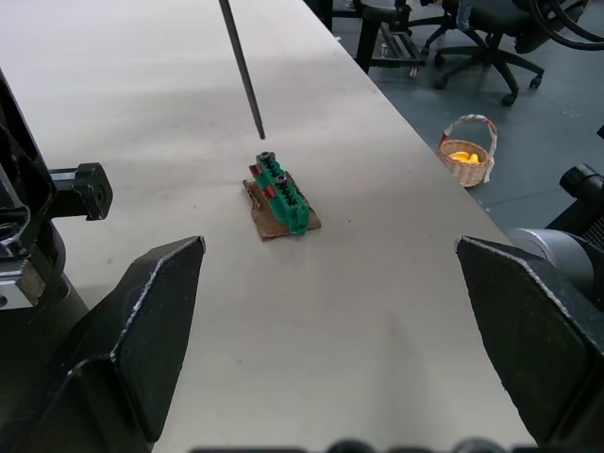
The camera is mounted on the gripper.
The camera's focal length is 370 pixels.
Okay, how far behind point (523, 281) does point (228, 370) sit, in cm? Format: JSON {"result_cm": 4}
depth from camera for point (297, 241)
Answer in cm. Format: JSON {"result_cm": 16}
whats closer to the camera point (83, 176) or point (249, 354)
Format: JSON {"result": "point (83, 176)"}
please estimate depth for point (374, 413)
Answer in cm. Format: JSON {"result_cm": 11}
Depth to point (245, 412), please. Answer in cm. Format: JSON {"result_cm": 11}
